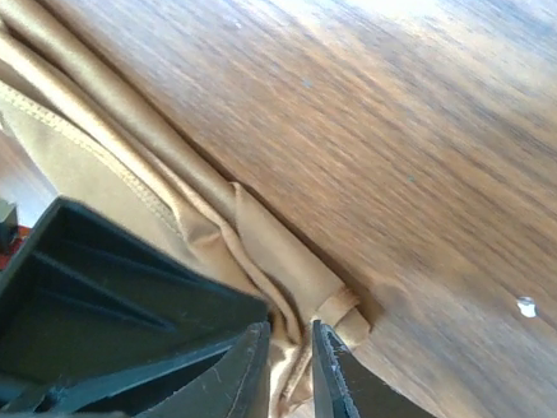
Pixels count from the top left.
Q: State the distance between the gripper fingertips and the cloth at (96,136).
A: Something like 14.5cm.
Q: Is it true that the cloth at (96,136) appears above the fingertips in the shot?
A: Yes.
